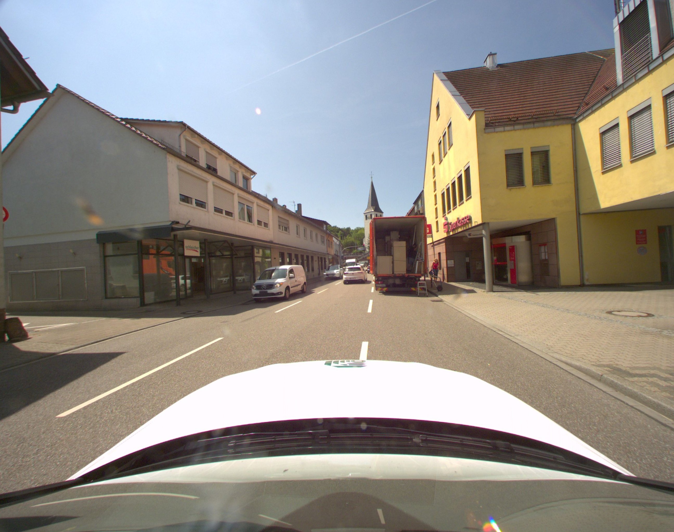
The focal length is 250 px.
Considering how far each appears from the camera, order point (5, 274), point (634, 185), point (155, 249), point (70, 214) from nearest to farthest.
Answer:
point (5, 274)
point (634, 185)
point (70, 214)
point (155, 249)

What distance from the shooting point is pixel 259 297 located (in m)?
12.9

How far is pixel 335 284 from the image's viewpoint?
21.4m

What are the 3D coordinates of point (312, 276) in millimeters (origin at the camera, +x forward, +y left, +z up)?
(32035, 3683, -1532)

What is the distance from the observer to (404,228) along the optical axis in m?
17.3

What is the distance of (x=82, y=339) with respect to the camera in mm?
6405

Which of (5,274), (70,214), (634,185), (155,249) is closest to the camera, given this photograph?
(5,274)

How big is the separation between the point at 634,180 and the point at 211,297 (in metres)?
19.0

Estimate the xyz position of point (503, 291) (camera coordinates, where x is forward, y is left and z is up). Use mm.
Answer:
(11127, -7113, -1176)

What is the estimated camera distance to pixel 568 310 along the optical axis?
688 centimetres

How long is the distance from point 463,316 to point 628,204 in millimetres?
8241

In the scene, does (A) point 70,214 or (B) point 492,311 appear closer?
(B) point 492,311

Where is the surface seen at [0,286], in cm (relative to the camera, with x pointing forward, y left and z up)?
(629, 851, -54)

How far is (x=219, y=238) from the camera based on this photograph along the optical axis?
1378 centimetres

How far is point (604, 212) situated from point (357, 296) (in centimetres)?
1098

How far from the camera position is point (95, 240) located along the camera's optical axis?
11940 mm

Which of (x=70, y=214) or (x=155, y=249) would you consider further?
(x=155, y=249)

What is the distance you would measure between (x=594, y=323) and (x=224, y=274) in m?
19.1

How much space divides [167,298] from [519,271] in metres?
18.2

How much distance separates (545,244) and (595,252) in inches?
66.0

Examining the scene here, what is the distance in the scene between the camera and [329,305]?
9.69 m

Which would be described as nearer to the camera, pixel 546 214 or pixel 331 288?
pixel 546 214

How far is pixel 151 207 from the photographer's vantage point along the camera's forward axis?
11.2 metres
